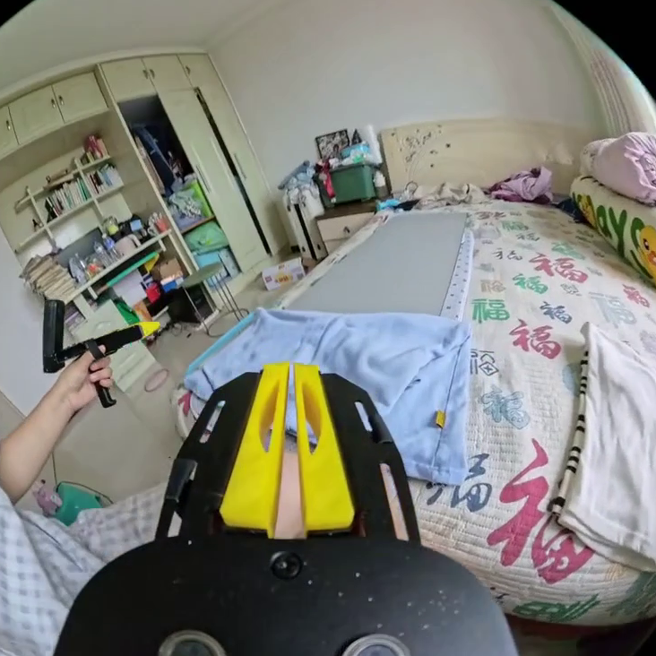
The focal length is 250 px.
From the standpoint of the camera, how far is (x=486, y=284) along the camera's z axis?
2.585 ft

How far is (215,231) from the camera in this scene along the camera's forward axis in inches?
110.71

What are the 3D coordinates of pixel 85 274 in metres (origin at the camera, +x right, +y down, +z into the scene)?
(-2.309, -0.640, 1.730)

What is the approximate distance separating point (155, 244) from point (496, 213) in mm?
3097

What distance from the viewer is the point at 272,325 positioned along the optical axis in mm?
804

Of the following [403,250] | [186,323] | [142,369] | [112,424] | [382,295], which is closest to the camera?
[382,295]

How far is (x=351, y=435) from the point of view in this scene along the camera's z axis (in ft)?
0.26

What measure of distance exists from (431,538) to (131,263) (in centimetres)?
300.3

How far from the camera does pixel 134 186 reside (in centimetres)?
211.9

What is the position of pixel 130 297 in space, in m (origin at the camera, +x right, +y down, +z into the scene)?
(-2.143, -0.415, 2.251)

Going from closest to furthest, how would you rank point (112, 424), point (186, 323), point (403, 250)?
1. point (403, 250)
2. point (112, 424)
3. point (186, 323)

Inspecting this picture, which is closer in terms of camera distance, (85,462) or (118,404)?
(85,462)

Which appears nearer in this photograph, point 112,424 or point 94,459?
point 94,459

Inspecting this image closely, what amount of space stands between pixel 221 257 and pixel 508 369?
10.430ft

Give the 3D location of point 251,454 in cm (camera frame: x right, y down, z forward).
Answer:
(-2.3, 3.8, 6.8)

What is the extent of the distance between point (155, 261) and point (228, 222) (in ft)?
3.28

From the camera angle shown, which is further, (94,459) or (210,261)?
(210,261)

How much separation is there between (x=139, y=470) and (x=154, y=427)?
38.6 cm

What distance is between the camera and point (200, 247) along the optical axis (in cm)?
271.9

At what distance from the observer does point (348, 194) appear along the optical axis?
8.203 ft

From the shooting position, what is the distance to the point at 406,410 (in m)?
0.46

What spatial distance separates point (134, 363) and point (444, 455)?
2819mm

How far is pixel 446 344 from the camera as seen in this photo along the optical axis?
557 millimetres
